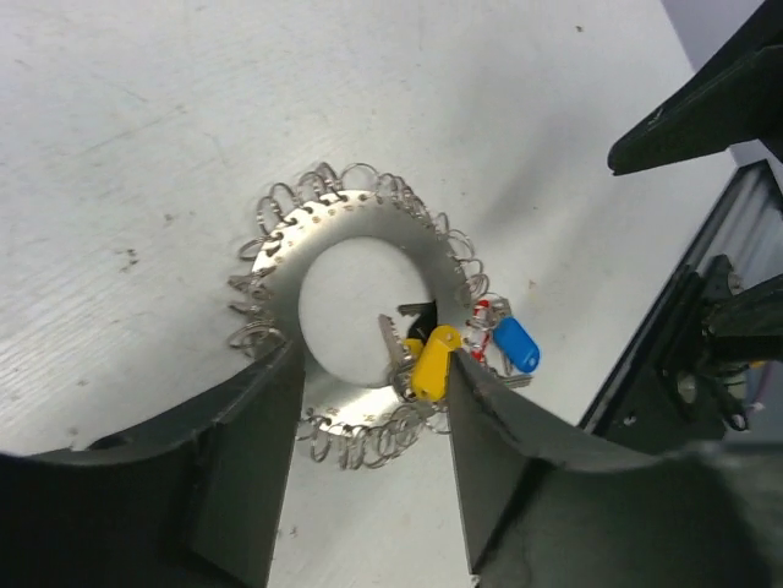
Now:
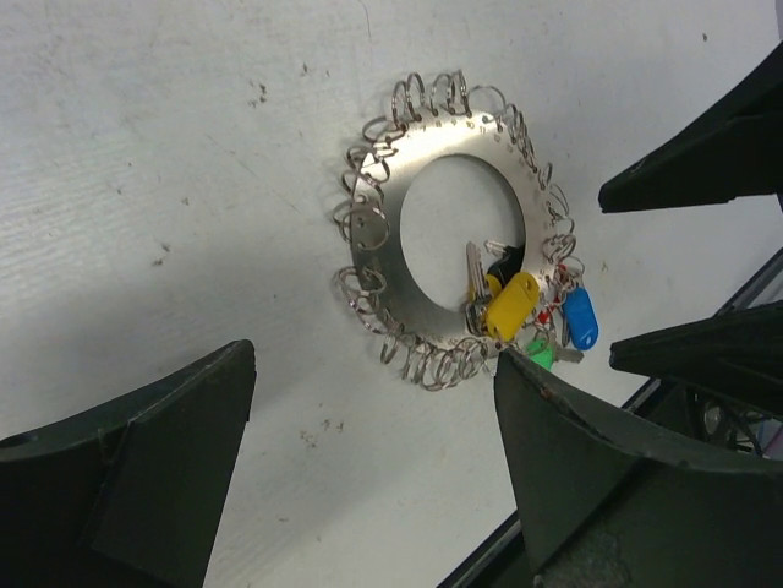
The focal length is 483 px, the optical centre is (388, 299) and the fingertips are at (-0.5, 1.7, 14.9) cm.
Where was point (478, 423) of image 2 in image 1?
[437, 478]
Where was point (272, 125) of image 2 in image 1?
[149, 282]
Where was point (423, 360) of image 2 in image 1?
[360, 443]
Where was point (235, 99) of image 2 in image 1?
[106, 272]
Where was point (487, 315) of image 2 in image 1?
[412, 380]
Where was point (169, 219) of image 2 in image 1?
[70, 405]
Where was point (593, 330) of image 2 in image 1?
[534, 350]
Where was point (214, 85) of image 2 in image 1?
[82, 267]
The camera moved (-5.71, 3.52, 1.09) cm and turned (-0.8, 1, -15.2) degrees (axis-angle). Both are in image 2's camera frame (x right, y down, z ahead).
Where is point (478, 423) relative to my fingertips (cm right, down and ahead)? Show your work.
Match in image 1: (437, 478)
Lens distortion: small
With the camera's turn undone = (437, 478) rotated by (0.8, -1, 15.2) degrees = (381, 476)
Parallax in x = 381 − 478 = -97 px
Pixels from centre = 381 − 388 = -7 px
Depth = (focal length × move right − pixels from centre × move ahead) / parallax = (483 × (-5.71) − (-7) × 1.09) / (-97) = (-2757.93 − (-7.63)) / (-97) = -2750.3 / (-97) = 28.4 cm
Right of the camera = (x − centre x) × depth / focal length = (478 − 388) × 28.4 / 483 = 5.3 cm
Down from the camera = (y − centre y) × depth / focal length = (423 − 299) × 28.4 / 483 = 7.3 cm
From the fingertips = (right, down, depth) − fingertips = (5.3, 7.3, 28.4) − (-0.5, 1.7, 14.9) = (5.8, 5.6, 13.5) cm
If I closed now, would that point be between the fingertips? no
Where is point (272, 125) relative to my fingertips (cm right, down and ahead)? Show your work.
Match in image 1: (149, 282)
Lens distortion: small
With the camera's turn undone = (149, 282) rotated by (0.8, -1, 15.2) degrees = (152, 211)
Parallax in x = 152 − 272 = -120 px
Pixels from centre = 152 − 388 = -236 px
Depth = (focal length × move right − pixels from centre × move ahead) / parallax = (483 × (-5.71) − (-236) × 1.09) / (-120) = (-2757.93 − (-257.24)) / (-120) = -2500.69 / (-120) = 20.8 cm
Right of the camera = (x − centre x) × depth / focal length = (272 − 388) × 20.8 / 483 = -5.0 cm
Down from the camera = (y − centre y) × depth / focal length = (125 − 299) × 20.8 / 483 = -7.5 cm
From the fingertips = (right, down, depth) − fingertips = (-5.0, -7.5, 20.8) − (-0.5, 1.7, 14.9) = (-4.5, -9.2, 5.9) cm
If I closed now, would that point be between the fingertips? no
